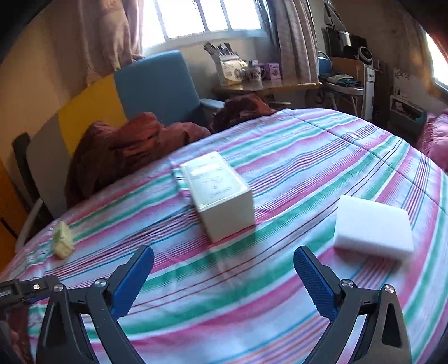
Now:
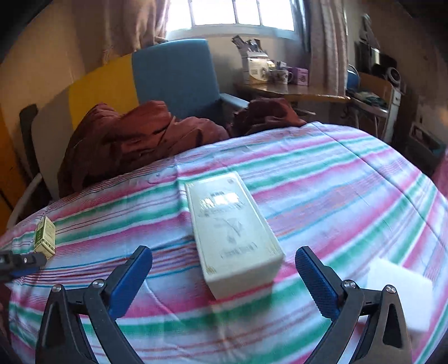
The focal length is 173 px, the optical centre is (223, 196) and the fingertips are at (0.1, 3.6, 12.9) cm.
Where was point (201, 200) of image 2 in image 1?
[192, 171]
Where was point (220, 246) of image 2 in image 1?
[208, 192]
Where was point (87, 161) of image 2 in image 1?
[94, 168]
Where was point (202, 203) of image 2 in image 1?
[193, 172]
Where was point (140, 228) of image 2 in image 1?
[149, 209]
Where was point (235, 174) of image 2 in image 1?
[216, 153]
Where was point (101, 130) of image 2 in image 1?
[104, 141]
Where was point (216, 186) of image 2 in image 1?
[202, 161]
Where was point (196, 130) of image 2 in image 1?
[182, 132]
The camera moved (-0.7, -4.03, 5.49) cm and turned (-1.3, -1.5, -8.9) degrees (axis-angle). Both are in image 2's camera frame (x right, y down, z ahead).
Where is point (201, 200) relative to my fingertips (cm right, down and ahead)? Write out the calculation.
Same point in image 1: (192, 171)
Lens distortion: small
With the camera's turn undone = (192, 171) rotated by (1.3, 1.5, 8.9) degrees = (201, 163)
Disparity in y = 163 − 200 = -37 px
Pixels from centre = 163 − 196 = -33 px
Depth = (focal length × move down − pixels from centre × move ahead) ÷ disparity = (173 × (-4.03) − (-33) × 5.49) ÷ (-37) = (-697.19 − (-181.17)) ÷ (-37) = -516.02 ÷ (-37) = 13.9 cm
Right of the camera = (x − centre x) × depth ÷ focal length = (201 − 223) × 13.9 ÷ 173 = -1.8 cm
Down from the camera = (y − centre y) × depth ÷ focal length = (200 − 196) × 13.9 ÷ 173 = 0.3 cm
Offset = (right, down, depth) − fingertips = (-1.8, 0.3, 13.9) − (0.1, 3.6, 12.9) = (-1.9, -3.3, 1.0) cm
Would the fingertips close on that exact spot? no
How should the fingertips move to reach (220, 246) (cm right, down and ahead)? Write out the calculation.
Same point in image 1: (208, 192)
Lens distortion: small
With the camera's turn undone = (208, 192) rotated by (1.3, 1.5, 8.9) degrees = (214, 186)
Disparity in y = 186 − 246 = -60 px
Pixels from centre = 186 − 196 = -10 px
Depth = (focal length × move down − pixels from centre × move ahead) ÷ disparity = (173 × (-4.03) − (-10) × 5.49) ÷ (-60) = (-697.19 − (-54.9)) ÷ (-60) = -642.29 ÷ (-60) = 10.7 cm
Right of the camera = (x − centre x) × depth ÷ focal length = (220 − 223) × 10.7 ÷ 173 = -0.2 cm
Down from the camera = (y − centre y) × depth ÷ focal length = (246 − 196) × 10.7 ÷ 173 = 3.1 cm
Offset = (right, down, depth) − fingertips = (-0.2, 3.1, 10.7) − (0.1, 3.6, 12.9) = (-0.3, -0.5, -2.2) cm
Would the fingertips close on that exact spot? maybe
